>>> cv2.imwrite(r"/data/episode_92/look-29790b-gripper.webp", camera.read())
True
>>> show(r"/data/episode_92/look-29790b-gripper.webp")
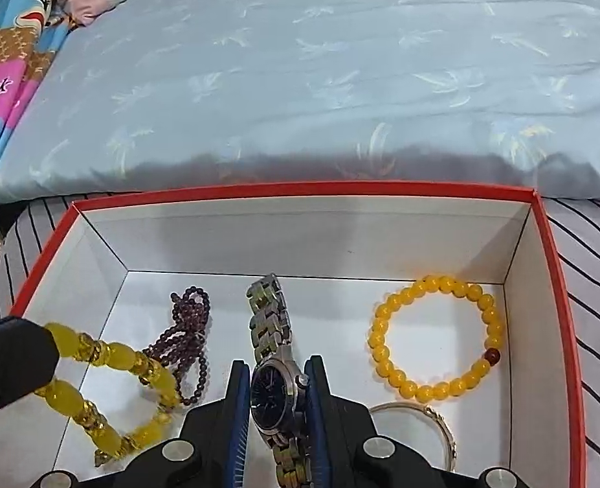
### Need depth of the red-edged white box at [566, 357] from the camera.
around 101mm

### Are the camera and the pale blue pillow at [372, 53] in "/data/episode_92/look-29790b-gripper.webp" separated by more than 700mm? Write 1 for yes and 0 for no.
0

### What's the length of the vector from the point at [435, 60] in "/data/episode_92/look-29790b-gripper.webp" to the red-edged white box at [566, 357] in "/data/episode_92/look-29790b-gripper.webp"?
around 240mm

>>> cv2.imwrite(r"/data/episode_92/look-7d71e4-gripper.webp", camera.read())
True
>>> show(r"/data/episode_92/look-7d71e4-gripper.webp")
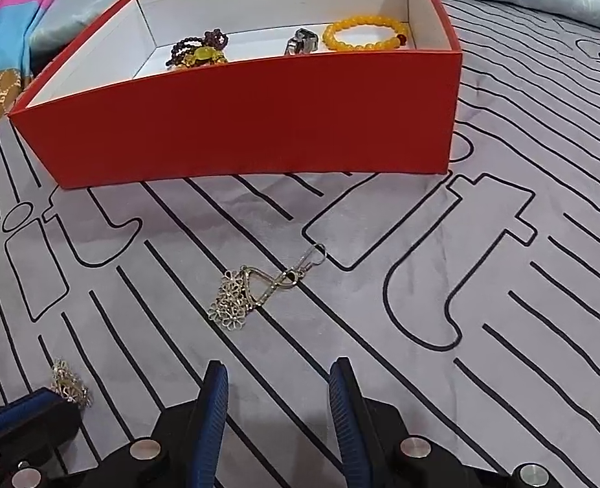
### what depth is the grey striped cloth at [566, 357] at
around 126mm

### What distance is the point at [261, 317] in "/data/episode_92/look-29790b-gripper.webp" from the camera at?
around 132mm

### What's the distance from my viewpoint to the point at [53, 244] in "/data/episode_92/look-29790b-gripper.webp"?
around 182mm

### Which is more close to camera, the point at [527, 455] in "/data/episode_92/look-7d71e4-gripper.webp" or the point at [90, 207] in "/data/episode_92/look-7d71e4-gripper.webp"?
the point at [527, 455] in "/data/episode_92/look-7d71e4-gripper.webp"

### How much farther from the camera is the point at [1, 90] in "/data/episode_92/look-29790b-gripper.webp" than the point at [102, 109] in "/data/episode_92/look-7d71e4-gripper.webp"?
202mm

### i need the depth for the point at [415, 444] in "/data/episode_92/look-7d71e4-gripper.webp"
around 75mm

